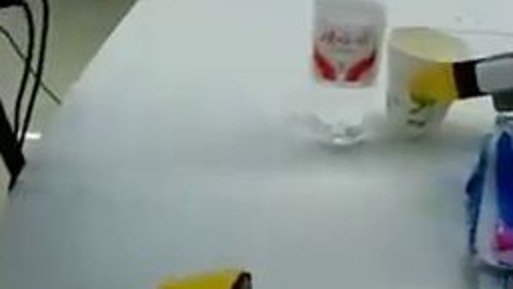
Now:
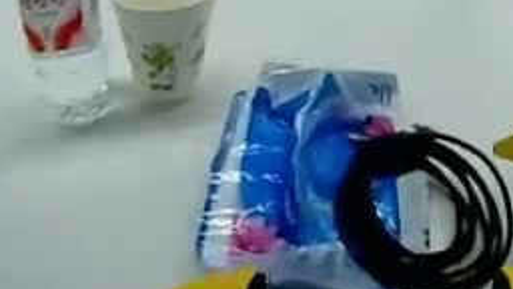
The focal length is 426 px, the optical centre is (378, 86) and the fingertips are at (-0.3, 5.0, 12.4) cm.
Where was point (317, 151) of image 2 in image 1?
out of view
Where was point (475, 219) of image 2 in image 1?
out of view
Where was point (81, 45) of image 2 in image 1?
[365, 80]
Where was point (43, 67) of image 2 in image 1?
[326, 93]
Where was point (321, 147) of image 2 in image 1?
out of view
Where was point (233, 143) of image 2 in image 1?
[487, 172]
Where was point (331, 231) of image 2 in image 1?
out of view
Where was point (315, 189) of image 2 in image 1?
out of view
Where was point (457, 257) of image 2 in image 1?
out of view
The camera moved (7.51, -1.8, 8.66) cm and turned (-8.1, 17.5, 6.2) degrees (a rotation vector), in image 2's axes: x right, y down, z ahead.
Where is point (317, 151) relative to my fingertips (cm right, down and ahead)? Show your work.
Match in image 1: out of view, so can't triangulate
Depth: about 24.7 cm
Right of the camera = (x - centre x) * depth / focal length = (317 - 378) * 24.7 / 426 = -3.5 cm
Down from the camera = (y - centre y) * depth / focal length = (151 - 86) * 24.7 / 426 = 3.8 cm
From the fingertips = (right, down, depth) - fingertips = (-3.5, 3.8, 24.7) - (-0.3, 5.0, 12.4) = (-3.2, -1.2, 12.3) cm
Is that point where the fingertips would close? no
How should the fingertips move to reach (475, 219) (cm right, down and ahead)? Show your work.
Match in image 1: out of view, so can't triangulate
Depth: about 25.2 cm
Right of the camera: about 6.1 cm
Down from the camera: about 8.3 cm
From the fingertips = (right, down, depth) - fingertips = (6.1, 8.3, 25.2) - (-0.3, 5.0, 12.4) = (6.4, 3.3, 12.8) cm
Is that point where the fingertips would close? no
